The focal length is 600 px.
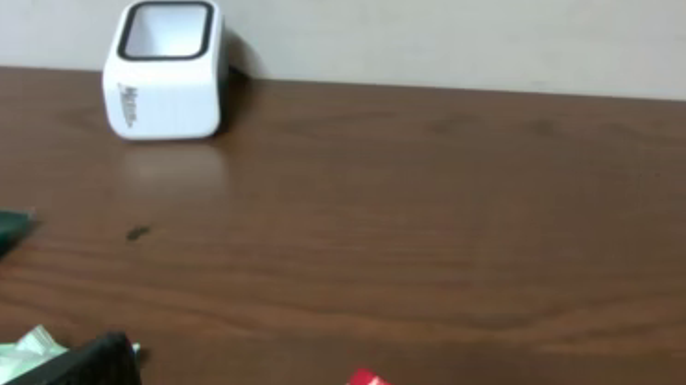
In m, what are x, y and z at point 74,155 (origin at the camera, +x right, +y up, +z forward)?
(-0.210, 0.030, 0.509)

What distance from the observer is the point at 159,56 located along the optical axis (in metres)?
0.507

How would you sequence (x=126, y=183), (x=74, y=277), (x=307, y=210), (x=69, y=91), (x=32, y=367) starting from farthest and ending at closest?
(x=69, y=91), (x=126, y=183), (x=307, y=210), (x=74, y=277), (x=32, y=367)

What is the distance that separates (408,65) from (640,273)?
32.5cm

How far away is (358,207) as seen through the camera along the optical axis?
0.435 metres

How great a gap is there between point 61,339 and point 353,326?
15.3cm

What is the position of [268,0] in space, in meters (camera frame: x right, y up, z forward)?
(-0.070, 0.186, 0.587)

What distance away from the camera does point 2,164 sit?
0.497 meters

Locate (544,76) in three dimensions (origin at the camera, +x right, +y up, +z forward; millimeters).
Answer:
(205, 118, 582)

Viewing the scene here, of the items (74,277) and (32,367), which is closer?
(32,367)

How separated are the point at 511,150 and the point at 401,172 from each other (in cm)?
10.2

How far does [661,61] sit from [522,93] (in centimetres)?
14.0

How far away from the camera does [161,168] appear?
0.489 metres

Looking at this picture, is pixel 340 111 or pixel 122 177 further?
pixel 340 111

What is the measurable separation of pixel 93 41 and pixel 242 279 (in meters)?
0.387

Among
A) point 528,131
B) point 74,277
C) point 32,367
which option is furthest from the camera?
point 528,131

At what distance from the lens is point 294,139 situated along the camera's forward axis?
1.713 ft

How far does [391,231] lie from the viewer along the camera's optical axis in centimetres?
40.8

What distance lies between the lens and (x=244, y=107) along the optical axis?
577 mm

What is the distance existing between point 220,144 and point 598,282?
1.052ft

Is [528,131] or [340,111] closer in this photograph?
[528,131]

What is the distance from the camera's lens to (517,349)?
12.44 inches

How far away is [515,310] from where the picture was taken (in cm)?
34.0
